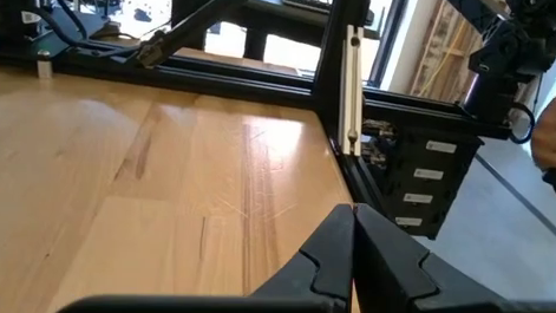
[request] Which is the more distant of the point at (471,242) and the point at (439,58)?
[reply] point at (439,58)
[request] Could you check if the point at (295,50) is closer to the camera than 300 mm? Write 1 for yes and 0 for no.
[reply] 0
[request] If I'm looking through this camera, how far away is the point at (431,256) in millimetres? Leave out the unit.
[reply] 70
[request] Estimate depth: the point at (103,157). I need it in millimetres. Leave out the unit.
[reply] 317
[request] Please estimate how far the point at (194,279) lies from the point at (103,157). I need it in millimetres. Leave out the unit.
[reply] 146
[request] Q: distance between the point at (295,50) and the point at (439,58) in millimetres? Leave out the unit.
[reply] 2842
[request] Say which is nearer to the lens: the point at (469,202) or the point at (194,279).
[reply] point at (194,279)
